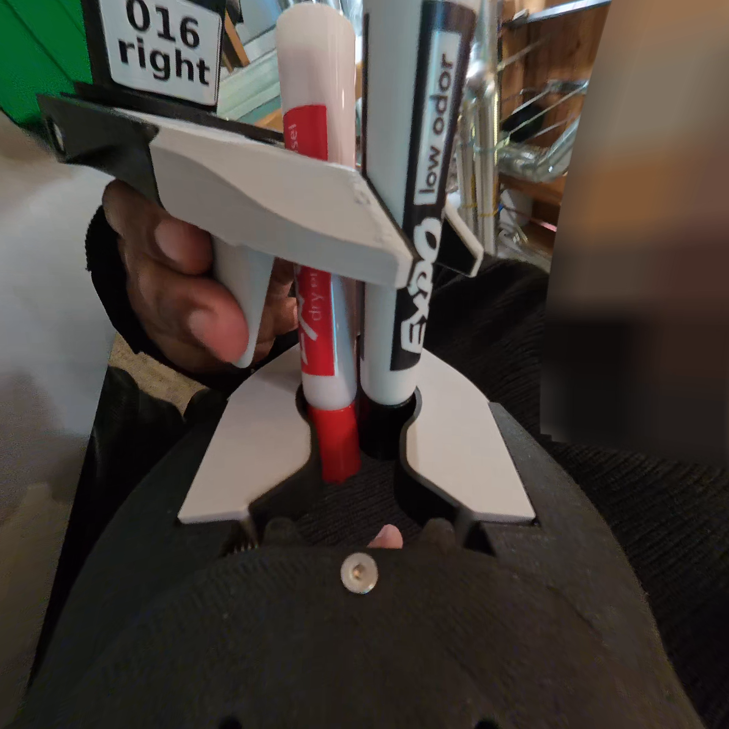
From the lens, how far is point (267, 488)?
67mm

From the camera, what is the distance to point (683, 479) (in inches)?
7.56

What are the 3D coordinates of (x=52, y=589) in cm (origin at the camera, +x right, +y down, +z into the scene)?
(-10.0, 7.2, 9.8)

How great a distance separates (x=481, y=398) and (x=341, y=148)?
0.246 ft

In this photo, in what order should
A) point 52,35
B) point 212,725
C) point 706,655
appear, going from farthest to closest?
point 52,35 → point 706,655 → point 212,725

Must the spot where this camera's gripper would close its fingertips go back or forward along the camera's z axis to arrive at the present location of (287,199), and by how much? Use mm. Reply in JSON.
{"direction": "back", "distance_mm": 91}

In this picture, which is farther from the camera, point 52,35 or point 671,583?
point 52,35

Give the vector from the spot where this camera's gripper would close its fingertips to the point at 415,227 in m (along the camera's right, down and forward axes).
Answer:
(0.011, -0.018, -0.085)

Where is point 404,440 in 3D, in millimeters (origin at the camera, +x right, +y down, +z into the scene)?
(10, 20, 79)

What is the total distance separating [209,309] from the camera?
7.4 centimetres

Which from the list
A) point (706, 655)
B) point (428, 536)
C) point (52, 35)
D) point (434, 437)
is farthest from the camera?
point (52, 35)

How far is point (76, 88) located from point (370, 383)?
4.91 inches

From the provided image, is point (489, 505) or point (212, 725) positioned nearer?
point (212, 725)

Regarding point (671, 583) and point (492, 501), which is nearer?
point (492, 501)

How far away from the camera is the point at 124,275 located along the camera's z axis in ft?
0.425

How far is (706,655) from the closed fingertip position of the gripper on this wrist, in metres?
0.223

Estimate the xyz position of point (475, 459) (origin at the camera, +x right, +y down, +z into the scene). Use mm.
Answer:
(27, 23, 75)

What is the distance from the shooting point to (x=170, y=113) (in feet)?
0.315

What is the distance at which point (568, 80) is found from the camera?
245.7 cm

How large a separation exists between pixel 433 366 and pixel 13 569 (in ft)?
0.469

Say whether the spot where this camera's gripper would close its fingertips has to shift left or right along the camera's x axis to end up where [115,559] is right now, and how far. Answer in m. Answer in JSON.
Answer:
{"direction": "left", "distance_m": 0.043}

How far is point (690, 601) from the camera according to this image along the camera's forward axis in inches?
6.23

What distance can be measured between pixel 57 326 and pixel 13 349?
3.0cm

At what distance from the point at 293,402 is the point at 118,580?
0.051m

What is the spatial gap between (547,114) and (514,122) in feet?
0.879

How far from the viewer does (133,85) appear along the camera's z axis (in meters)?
0.121

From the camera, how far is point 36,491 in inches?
4.20
